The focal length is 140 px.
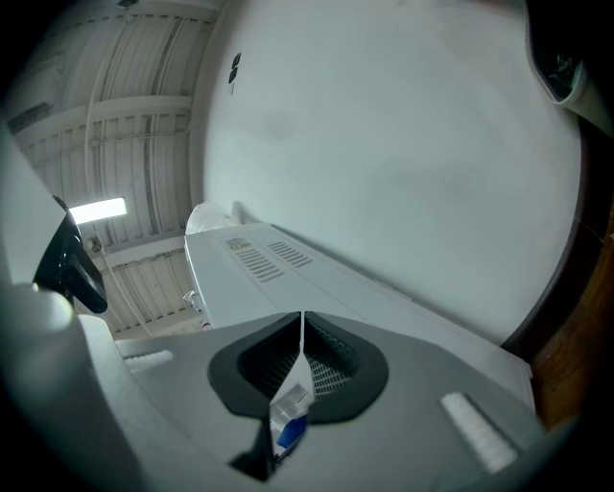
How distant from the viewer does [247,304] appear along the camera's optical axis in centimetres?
18.7

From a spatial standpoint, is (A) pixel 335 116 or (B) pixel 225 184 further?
(B) pixel 225 184

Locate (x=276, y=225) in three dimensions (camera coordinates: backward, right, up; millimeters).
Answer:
(-506, -94, 54)

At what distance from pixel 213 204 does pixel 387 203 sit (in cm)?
78.3

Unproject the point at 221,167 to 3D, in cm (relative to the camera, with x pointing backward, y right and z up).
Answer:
(-83.1, -54.3, 48.1)

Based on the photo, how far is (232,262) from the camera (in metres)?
0.270

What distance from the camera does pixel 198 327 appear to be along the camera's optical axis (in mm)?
2480

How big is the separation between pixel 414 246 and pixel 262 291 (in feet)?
0.895

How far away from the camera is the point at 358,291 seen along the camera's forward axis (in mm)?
225

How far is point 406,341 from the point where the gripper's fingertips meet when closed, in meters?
0.078

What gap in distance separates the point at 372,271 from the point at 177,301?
3.294 meters

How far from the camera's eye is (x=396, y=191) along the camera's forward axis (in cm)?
23.0

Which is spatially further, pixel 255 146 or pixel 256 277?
pixel 255 146

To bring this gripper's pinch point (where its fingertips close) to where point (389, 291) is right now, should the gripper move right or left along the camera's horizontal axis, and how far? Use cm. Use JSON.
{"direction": "right", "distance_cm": 16.0}

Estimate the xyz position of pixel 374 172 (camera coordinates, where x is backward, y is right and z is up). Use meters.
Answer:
(-0.250, 0.137, 0.131)

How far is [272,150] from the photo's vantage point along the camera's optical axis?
44.9cm

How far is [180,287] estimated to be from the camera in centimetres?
212.5

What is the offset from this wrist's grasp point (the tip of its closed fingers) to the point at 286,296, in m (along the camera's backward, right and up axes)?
(-0.106, -0.019, -0.032)

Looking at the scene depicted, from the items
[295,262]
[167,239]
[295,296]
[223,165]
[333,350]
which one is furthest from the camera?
[167,239]

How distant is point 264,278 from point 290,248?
130 millimetres

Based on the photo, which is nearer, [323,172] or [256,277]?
[256,277]

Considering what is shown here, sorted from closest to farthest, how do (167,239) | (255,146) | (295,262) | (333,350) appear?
(333,350) → (295,262) → (255,146) → (167,239)

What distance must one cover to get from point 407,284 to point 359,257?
4.51 inches

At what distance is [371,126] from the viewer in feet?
0.751

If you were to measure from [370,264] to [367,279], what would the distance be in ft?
0.115

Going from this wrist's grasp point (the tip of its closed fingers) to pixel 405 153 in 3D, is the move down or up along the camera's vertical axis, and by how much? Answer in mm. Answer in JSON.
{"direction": "up", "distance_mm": 206}

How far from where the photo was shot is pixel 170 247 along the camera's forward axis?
1603mm
